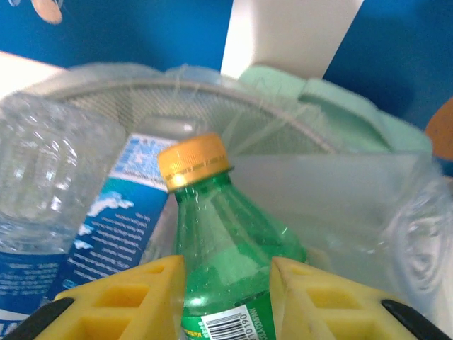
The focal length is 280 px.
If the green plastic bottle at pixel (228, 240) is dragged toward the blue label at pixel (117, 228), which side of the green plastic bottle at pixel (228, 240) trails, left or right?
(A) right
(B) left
A
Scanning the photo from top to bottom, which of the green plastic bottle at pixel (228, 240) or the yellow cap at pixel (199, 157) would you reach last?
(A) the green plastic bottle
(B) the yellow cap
A
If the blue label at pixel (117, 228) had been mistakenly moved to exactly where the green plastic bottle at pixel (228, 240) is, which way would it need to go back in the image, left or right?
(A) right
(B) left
B
